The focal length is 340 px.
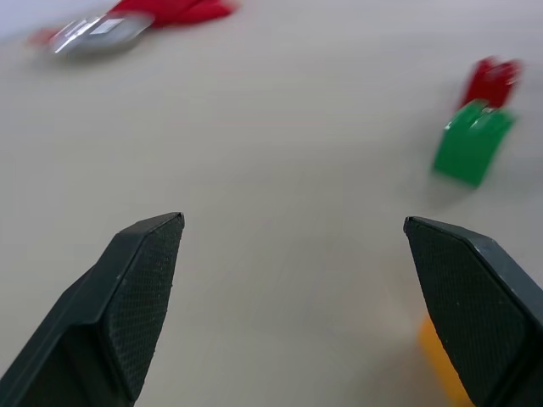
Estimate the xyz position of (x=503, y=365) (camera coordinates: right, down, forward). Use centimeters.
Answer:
(4.3, 2.9, 6.1)

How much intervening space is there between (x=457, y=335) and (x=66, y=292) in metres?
0.081

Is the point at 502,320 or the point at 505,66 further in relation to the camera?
the point at 505,66

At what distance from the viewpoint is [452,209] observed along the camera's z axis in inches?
7.85

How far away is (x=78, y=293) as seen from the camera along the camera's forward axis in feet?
0.198

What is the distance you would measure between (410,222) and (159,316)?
0.247 ft

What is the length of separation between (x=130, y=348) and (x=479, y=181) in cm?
22.3

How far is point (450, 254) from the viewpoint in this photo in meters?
0.078

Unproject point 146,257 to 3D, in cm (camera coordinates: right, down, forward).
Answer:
(-2.7, 1.1, 7.3)

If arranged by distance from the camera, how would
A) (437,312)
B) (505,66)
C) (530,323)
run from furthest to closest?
(505,66) → (437,312) → (530,323)

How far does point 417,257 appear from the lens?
97 millimetres

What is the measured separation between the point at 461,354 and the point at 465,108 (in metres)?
0.196

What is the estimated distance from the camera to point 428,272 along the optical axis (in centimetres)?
8.9

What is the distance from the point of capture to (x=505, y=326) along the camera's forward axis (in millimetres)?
61

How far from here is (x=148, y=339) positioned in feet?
0.240

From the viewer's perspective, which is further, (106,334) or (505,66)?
(505,66)

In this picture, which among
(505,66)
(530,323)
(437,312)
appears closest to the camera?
(530,323)

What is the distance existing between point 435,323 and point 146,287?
70 millimetres

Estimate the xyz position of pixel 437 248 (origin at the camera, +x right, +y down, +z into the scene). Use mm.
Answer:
(42, 11, 84)

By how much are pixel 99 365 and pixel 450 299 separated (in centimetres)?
7.5

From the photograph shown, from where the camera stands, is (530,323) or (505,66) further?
(505,66)

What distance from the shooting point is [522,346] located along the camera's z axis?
57 millimetres

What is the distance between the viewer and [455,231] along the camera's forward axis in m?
0.080
